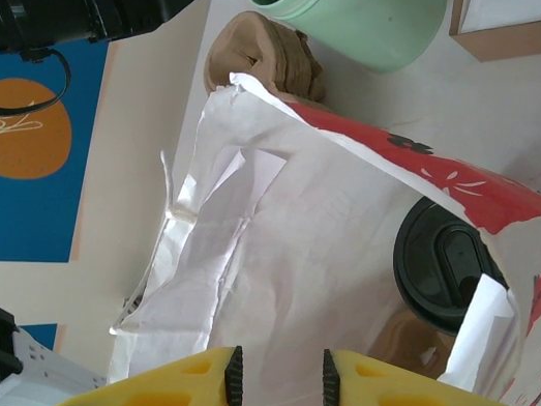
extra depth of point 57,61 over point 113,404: 61.2 centimetres
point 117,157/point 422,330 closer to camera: point 422,330
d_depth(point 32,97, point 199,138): 50.1 centimetres
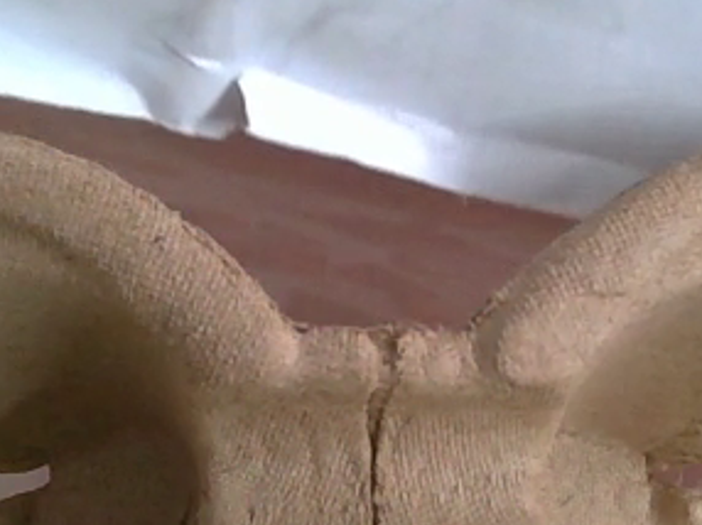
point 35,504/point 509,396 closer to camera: point 509,396
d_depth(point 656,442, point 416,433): 2.6 centimetres
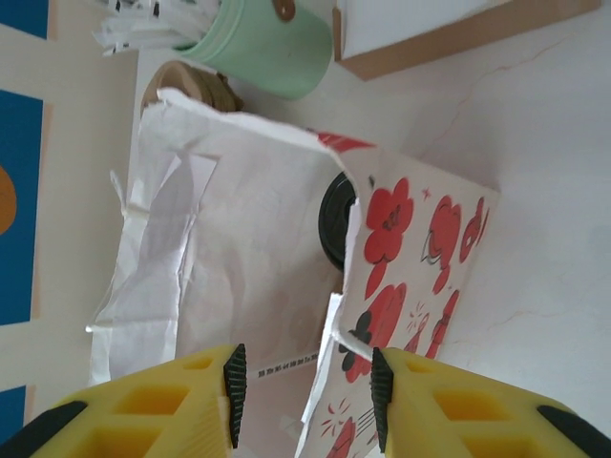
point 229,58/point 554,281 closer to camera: point 554,281
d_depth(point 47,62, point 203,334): 40.9 centimetres
